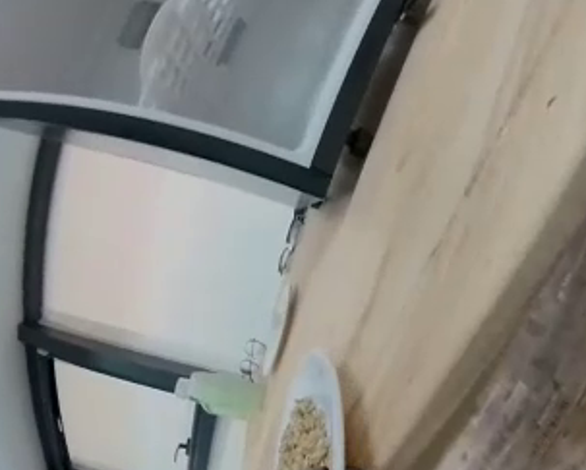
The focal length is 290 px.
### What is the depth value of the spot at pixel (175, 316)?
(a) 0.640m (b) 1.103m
b

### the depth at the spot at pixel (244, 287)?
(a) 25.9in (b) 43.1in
b

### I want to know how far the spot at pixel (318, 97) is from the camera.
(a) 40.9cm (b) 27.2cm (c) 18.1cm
b

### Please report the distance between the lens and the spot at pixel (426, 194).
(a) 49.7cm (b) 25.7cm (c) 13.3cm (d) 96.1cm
c

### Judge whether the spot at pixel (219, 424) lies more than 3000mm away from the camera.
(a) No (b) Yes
a

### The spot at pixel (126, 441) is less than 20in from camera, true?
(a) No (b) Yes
a

